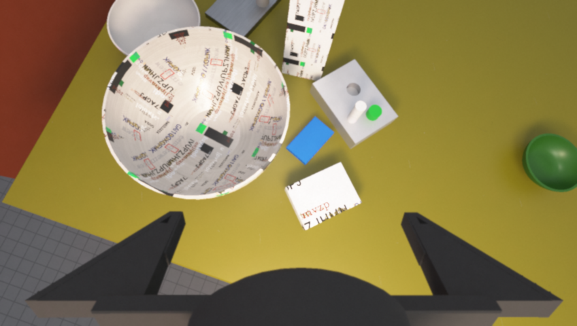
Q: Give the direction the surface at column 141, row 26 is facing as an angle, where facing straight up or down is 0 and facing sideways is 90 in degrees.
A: 39 deg
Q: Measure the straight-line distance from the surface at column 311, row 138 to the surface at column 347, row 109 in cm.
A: 6 centimeters
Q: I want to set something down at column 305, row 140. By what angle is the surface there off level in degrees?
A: 0 deg
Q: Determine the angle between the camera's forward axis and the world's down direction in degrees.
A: 14 deg
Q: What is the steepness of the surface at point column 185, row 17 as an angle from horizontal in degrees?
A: 44 deg
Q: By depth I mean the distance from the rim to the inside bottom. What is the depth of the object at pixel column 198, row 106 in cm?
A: 9 centimeters
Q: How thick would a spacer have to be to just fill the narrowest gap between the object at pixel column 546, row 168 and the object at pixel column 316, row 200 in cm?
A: 23 centimeters
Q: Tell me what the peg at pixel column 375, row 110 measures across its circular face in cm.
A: 2 centimeters
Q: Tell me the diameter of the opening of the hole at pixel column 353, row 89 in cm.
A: 2 centimeters
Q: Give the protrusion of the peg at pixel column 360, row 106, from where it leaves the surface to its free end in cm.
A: 4 centimeters
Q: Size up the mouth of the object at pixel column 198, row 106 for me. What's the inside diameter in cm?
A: 19 centimeters
